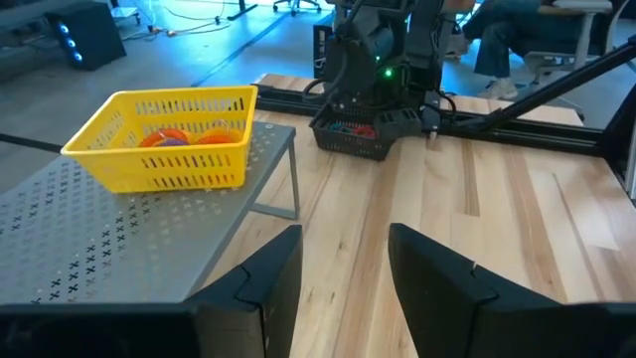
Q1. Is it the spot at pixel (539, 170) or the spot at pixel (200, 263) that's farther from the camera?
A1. spot at pixel (539, 170)

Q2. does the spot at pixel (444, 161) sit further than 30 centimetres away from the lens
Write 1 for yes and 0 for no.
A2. 1

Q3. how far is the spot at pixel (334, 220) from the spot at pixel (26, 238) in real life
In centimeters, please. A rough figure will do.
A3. 34

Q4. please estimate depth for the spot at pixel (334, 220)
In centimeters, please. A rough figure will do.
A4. 48

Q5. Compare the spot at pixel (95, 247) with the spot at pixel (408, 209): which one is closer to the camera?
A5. spot at pixel (95, 247)

